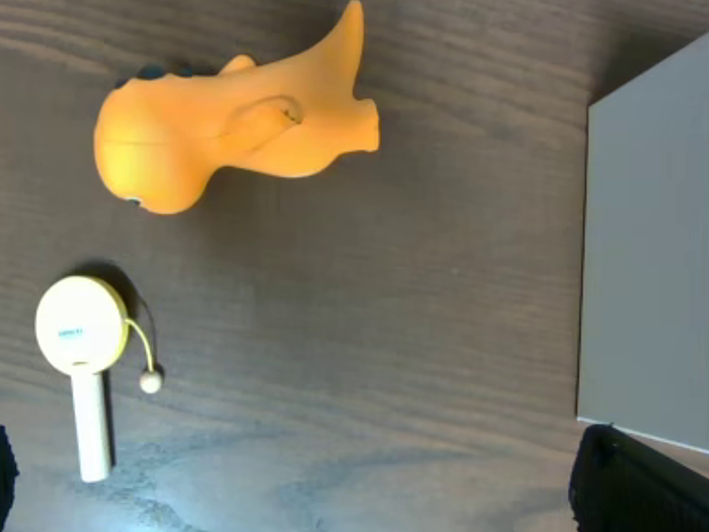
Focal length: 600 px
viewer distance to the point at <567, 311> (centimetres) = 35.8
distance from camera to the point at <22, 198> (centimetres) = 30.2
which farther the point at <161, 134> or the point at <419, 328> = point at <419, 328>
